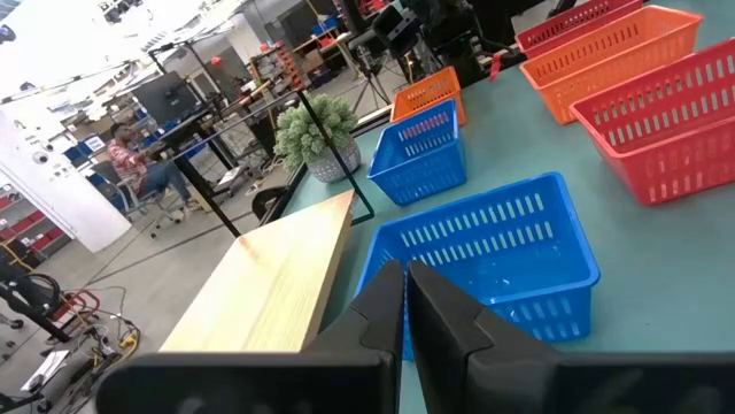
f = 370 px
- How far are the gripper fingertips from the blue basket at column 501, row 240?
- roughly 34.4 cm
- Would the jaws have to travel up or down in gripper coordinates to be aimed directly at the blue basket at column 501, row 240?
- down
